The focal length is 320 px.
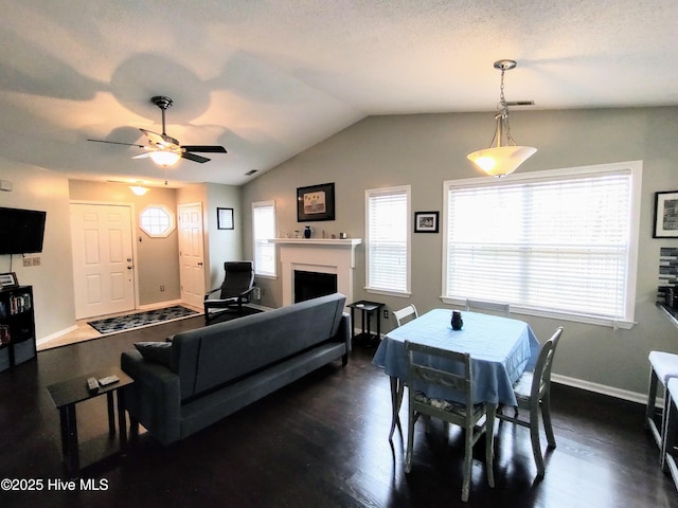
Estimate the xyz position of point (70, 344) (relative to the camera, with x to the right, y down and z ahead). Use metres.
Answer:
(-3.81, 1.28, 4.56)

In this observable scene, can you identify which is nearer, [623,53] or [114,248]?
[623,53]

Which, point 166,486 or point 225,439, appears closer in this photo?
point 166,486

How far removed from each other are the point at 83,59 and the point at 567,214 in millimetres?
4565

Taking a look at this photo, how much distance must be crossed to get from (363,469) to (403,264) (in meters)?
2.69

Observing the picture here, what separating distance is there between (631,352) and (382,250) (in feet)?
9.15

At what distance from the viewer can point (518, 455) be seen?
2225 millimetres

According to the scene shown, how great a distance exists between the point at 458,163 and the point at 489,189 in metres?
0.48

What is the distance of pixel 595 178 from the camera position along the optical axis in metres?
2.99

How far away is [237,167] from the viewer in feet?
18.6

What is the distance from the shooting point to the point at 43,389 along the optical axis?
325cm

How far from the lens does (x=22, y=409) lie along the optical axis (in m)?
2.87

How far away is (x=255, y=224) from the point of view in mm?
6570

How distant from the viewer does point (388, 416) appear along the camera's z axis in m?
2.72

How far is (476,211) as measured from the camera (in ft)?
12.2

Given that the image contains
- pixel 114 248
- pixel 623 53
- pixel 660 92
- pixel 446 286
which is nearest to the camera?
pixel 623 53

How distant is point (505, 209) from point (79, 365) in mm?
5289

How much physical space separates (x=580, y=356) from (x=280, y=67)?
4.05m

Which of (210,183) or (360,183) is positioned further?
(210,183)

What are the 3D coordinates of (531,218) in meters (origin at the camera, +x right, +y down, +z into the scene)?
(2.02, -0.37, 3.38)

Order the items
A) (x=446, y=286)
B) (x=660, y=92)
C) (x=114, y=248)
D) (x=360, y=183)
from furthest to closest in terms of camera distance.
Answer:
(x=114, y=248) > (x=360, y=183) > (x=446, y=286) > (x=660, y=92)

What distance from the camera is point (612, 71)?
214 centimetres

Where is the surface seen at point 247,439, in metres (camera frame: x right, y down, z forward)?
(-0.69, 1.40, 2.43)
